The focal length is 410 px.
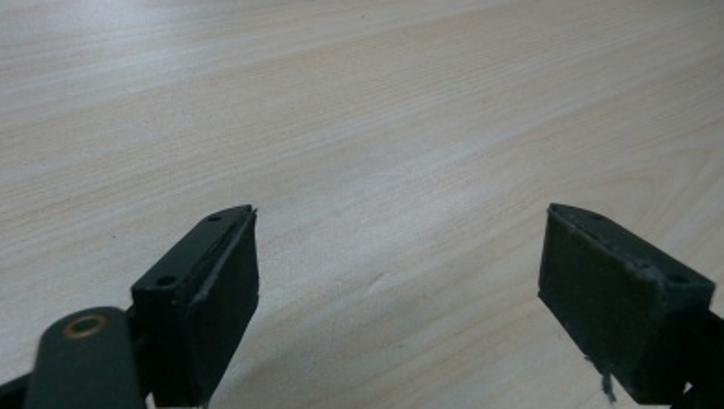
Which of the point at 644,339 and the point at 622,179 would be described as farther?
the point at 622,179

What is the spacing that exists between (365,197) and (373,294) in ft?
0.125

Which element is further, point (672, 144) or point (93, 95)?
point (672, 144)

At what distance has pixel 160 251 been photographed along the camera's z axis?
0.131 meters

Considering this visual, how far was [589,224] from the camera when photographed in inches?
3.27

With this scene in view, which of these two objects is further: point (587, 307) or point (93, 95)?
point (93, 95)

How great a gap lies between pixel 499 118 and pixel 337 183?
0.296ft

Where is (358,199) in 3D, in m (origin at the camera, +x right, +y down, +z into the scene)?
(-0.001, -0.002, 0.155)

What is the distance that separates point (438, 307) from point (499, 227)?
0.044 m

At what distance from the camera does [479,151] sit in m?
0.179

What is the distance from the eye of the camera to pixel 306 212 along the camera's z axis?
14.8 cm

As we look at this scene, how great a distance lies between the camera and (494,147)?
182 millimetres

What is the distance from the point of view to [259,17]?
7.76 inches

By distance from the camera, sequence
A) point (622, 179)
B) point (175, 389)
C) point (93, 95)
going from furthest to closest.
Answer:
point (622, 179)
point (93, 95)
point (175, 389)

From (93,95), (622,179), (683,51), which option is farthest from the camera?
(683,51)

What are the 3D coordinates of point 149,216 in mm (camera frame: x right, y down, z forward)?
(-71, 4, 136)

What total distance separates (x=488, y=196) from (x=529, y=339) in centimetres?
5.8

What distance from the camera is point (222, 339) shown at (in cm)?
7.4

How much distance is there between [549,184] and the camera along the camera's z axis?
178 mm

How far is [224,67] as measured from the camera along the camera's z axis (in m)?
0.176

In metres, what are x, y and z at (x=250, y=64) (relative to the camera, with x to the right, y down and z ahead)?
(-0.050, -0.063, 0.180)

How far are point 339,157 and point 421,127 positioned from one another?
1.66 inches

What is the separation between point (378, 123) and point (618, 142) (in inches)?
4.92
